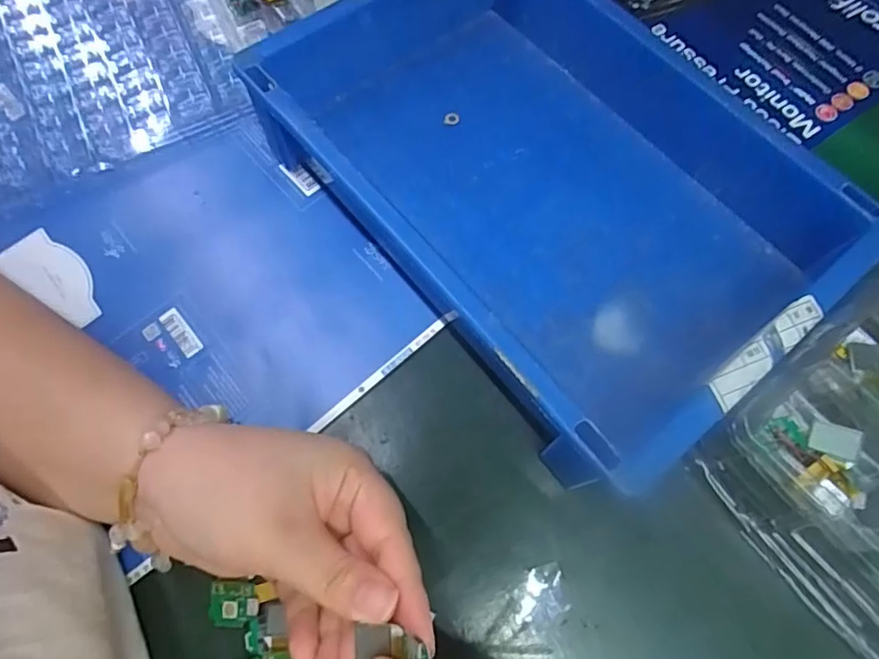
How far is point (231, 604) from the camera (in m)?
0.267
